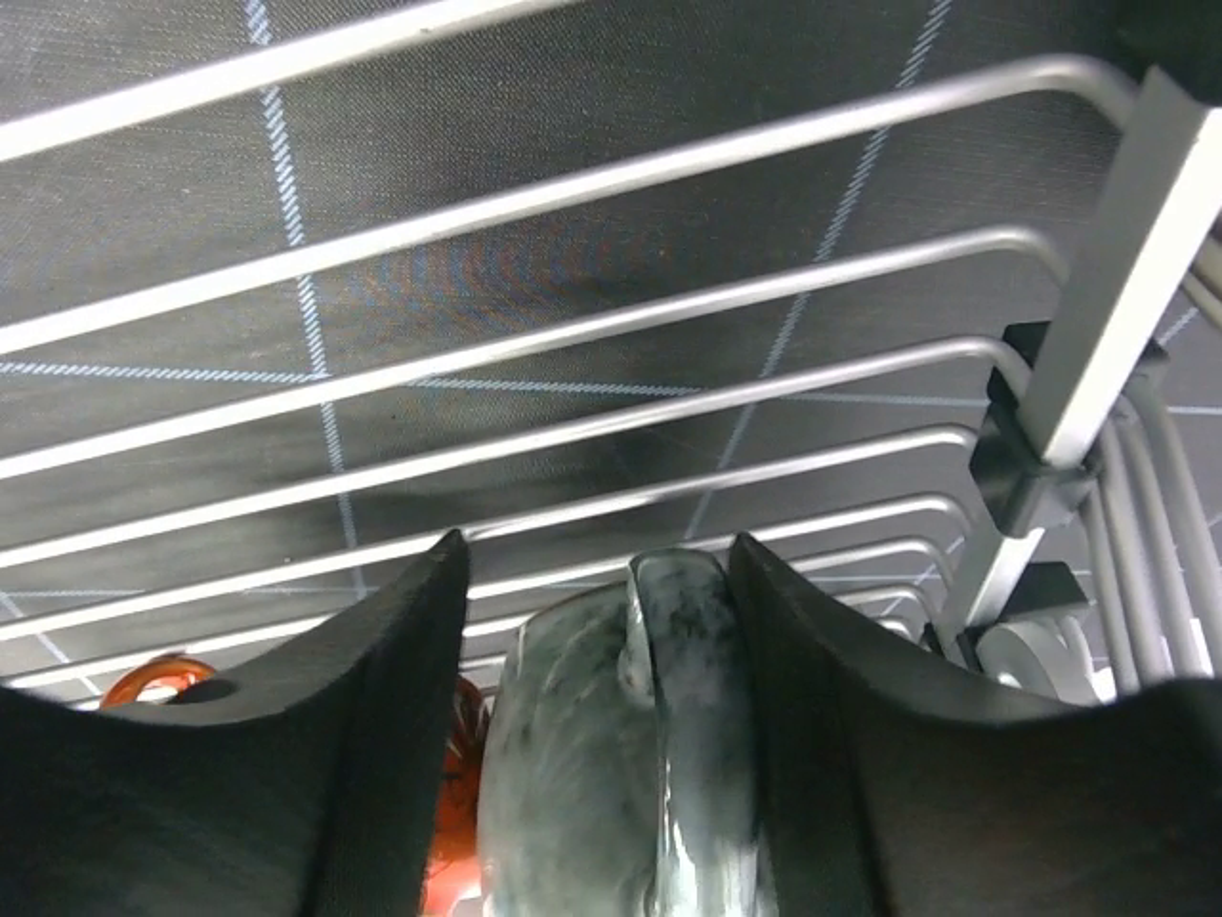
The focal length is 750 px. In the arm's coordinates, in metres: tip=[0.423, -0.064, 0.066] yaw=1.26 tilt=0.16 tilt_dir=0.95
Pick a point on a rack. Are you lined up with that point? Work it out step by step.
Rack: at (1148, 247)
Going straight down, the gripper lands at: (564, 364)
Offset right in the picture ≈ 0.058 m
Offset up in the picture ≈ 0.081 m
Picture right, in the arm's axes = (cos(yaw), sin(yaw)) = (cos(1.26), sin(1.26)) = (0.306, 0.952)
Picture up, in the arm's axes = (-sin(yaw), cos(yaw)) = (-0.952, 0.306)
Move = offset right · picture right + offset up · picture up = 0.058 · (0.306, 0.952) + 0.081 · (-0.952, 0.306) = (-0.059, 0.080) m
New position = tip + move = (0.423, -0.064) + (-0.059, 0.080) = (0.364, 0.016) m
Length of the move = √((-0.059)² + 0.080²) = 0.099 m
Lined up (within 0.02 m)? 0.099 ≥ 0.02, so no
